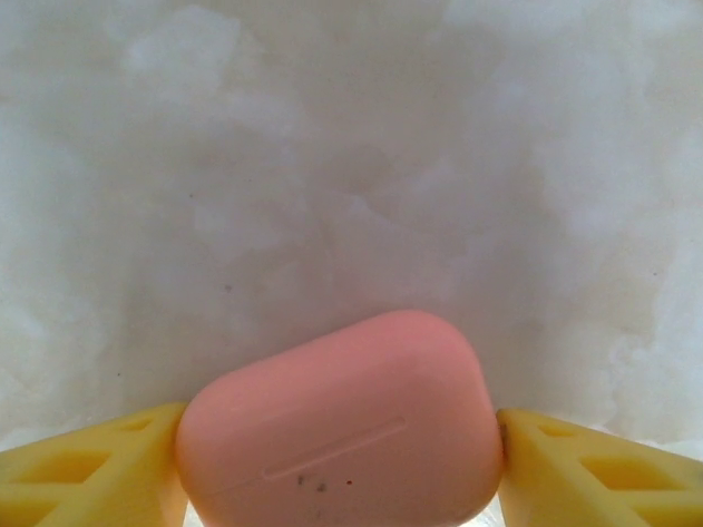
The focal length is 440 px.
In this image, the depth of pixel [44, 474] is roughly 65 millimeters.
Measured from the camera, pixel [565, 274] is 96 millimeters away.
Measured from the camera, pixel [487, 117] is 90 millimeters away.
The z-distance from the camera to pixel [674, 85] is 92 millimeters.
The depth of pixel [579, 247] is 95 millimeters.
